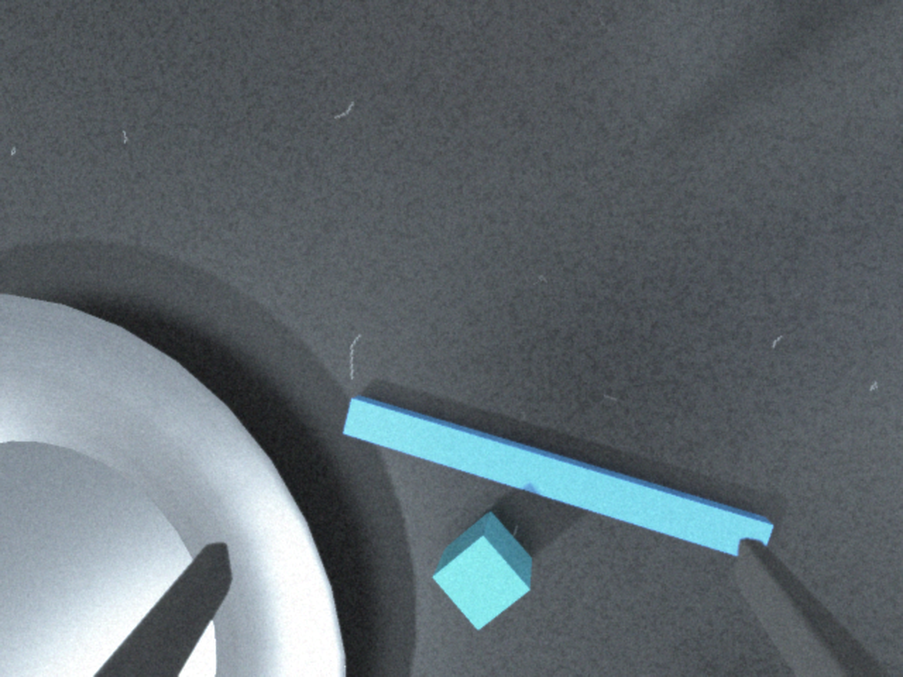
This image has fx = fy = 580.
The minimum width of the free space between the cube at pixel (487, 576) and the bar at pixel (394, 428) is 1 centimeter.
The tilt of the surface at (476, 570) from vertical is 90 deg.
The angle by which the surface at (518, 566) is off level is 89 deg.
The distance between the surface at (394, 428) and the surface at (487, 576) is 5 centimeters.
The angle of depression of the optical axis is 79 deg.
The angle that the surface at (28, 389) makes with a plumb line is 76 deg.
